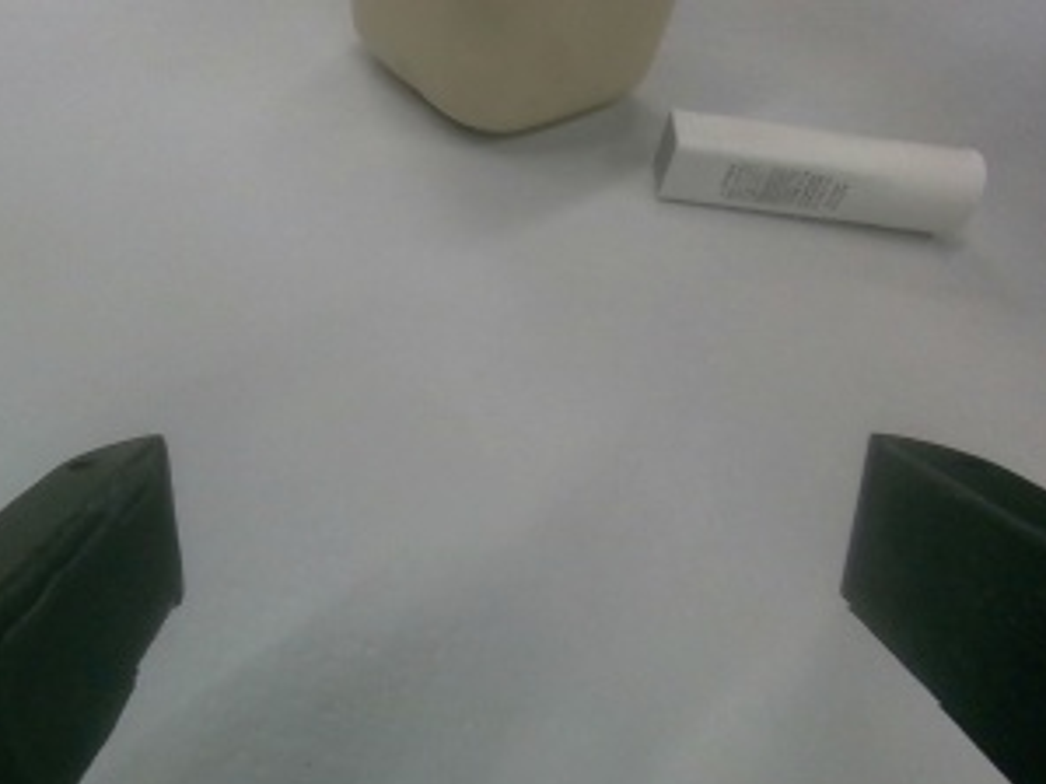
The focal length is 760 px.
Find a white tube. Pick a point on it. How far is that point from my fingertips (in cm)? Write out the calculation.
Where the fingertips would meet: at (502, 470), depth ≈ 11.4 cm
White tube: at (743, 166), depth ≈ 21.3 cm
Forward = object depth − fingertip depth = 21.3 − 11.4 = 9.9 cm
Right of the fingertips ≈ 7.6 cm
Down from the fingertips ≈ -7.9 cm
Distance = √(forward² + right² + down²) = √(9.9² + 7.6² + (-7.9)²) = 14.8 cm
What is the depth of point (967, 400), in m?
0.190
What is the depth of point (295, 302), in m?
0.184
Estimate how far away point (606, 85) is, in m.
0.235
